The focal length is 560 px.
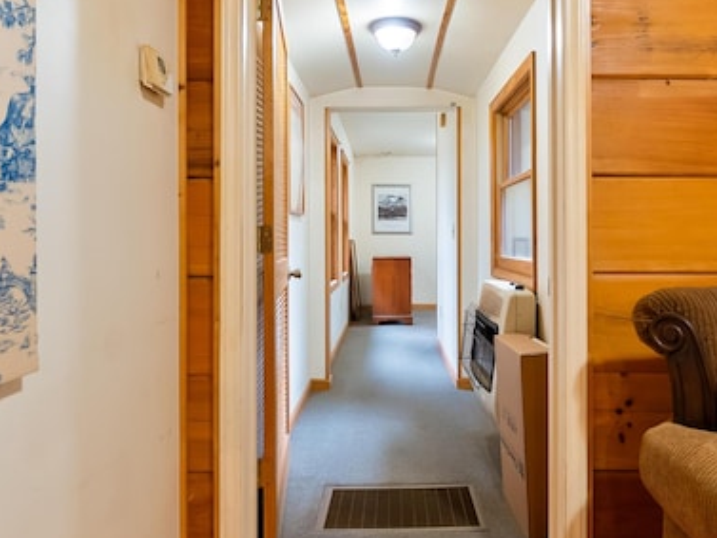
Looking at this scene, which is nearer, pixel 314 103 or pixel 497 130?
pixel 497 130

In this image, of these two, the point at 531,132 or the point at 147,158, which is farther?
the point at 531,132

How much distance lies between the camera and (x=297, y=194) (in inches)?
131

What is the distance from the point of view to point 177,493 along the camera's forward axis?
4.78ft

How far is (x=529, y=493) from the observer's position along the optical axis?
1.78 metres

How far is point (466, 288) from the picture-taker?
3.91 meters

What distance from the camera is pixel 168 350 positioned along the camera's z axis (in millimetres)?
1408

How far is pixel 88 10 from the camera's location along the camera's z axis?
3.52 ft

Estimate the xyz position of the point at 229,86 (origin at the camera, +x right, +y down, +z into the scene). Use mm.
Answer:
(-330, -473, 1475)

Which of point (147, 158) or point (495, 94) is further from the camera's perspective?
point (495, 94)

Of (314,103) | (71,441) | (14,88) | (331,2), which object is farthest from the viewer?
(314,103)

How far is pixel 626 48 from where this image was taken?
4.67 ft

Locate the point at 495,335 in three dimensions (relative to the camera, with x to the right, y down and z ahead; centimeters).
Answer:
(63, 30, 249)

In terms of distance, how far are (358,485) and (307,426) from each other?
0.80m

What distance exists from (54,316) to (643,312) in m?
1.12

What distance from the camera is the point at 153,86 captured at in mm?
1305

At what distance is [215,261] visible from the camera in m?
1.49

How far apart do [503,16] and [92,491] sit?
249 centimetres

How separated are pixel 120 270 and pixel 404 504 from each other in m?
1.44

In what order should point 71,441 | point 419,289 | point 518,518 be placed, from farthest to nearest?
point 419,289 → point 518,518 → point 71,441

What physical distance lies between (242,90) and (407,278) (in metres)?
5.19

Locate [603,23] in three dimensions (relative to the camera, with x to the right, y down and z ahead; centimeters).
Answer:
(65, -64, 143)

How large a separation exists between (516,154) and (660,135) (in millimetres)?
1808
